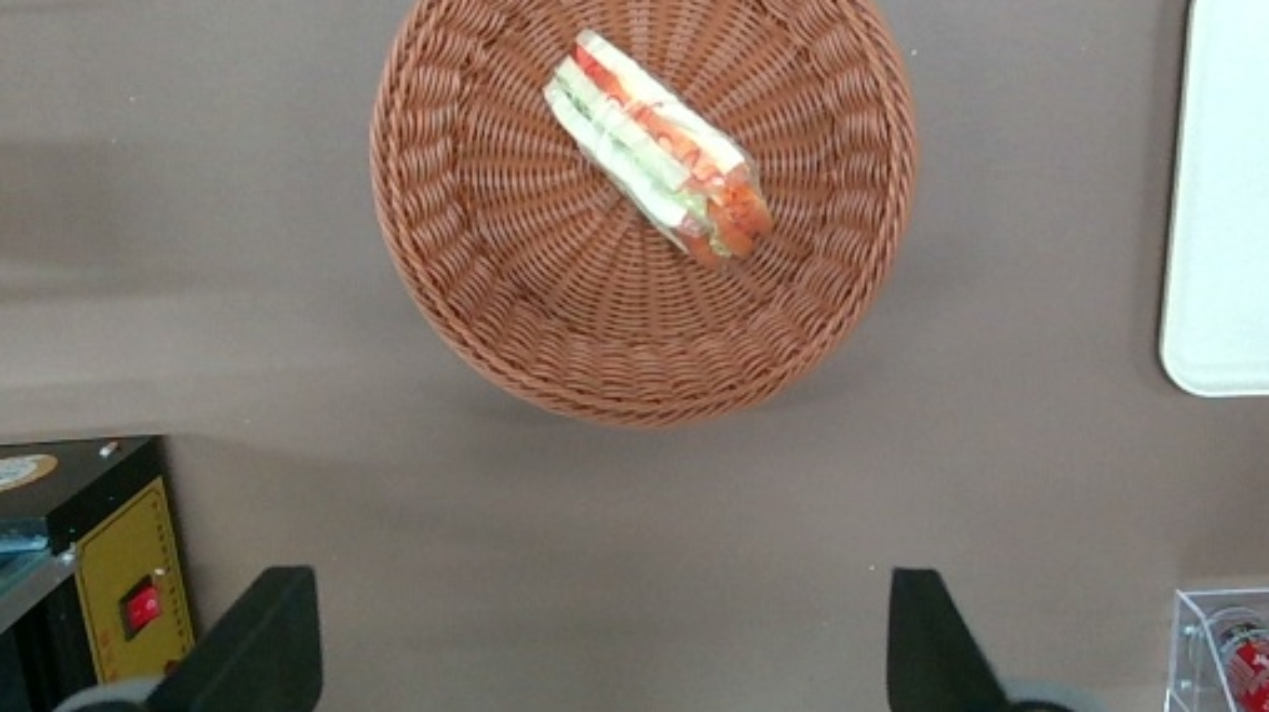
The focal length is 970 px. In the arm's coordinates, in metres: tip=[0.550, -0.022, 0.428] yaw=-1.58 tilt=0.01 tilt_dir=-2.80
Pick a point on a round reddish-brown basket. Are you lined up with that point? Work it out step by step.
Round reddish-brown basket: pixel (480, 283)
Where the gripper would land: (657, 238)
Error right in the image ≈ -0.103 m
Error up in the image ≈ -0.022 m
Image right, in the arm's axes = (cos(yaw), sin(yaw)) = (cos(-1.58), sin(-1.58)) = (-0.009, -1.000)
Image up, in the arm's axes = (-sin(yaw), cos(yaw)) = (1.000, -0.009)
Move = error right × image right + error up × image up = -0.103 × (-0.009, -1.000) + (-0.022) × (1.000, -0.009) = (-0.021, 0.103) m
Target = tip + move = (0.550, -0.022) + (-0.021, 0.103) = (0.529, 0.081) m
Length of the move = √((-0.021)² + 0.103²) = 0.105 m
Lined up (within 0.02 m)? 0.105 ≥ 0.02, so no
